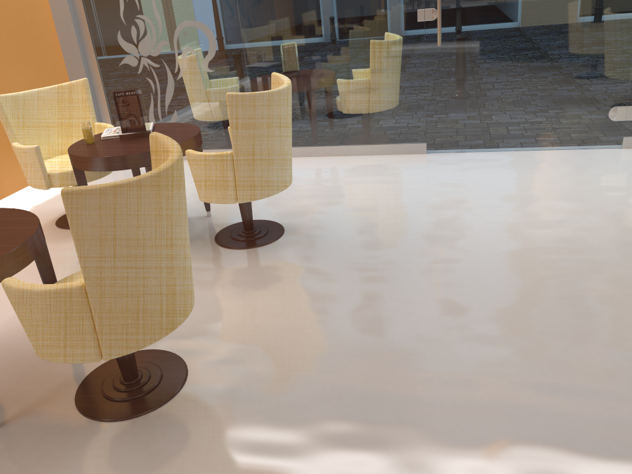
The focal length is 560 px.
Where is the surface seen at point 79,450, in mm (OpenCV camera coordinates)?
(-888, 801, 2120)

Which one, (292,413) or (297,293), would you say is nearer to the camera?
(292,413)

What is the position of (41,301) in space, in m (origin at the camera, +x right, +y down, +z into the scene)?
(-0.92, 0.22, 1.89)

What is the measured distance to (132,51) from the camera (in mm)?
5421

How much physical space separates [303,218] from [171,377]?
1.81 meters

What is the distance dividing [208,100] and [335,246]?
263 cm

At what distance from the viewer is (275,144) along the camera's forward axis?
11.0ft

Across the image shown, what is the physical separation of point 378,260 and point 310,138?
7.81ft

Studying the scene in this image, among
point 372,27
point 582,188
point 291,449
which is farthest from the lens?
point 372,27

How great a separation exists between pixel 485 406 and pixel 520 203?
214 cm

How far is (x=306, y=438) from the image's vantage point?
6.77 ft

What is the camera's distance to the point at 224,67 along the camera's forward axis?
17.3 ft

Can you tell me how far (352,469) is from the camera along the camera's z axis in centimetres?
192

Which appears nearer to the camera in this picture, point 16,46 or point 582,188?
point 582,188

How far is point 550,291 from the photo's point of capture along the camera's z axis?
2835 millimetres

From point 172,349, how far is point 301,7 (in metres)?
3.43

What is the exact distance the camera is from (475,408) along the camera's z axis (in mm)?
2127

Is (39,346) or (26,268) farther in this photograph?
(26,268)

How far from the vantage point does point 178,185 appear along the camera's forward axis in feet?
6.71

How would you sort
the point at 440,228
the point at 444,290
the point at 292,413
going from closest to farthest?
1. the point at 292,413
2. the point at 444,290
3. the point at 440,228

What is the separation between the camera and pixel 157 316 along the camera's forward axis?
81.5 inches

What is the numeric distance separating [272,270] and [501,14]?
117 inches

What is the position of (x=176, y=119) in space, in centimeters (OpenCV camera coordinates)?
(-139, -118, 562)
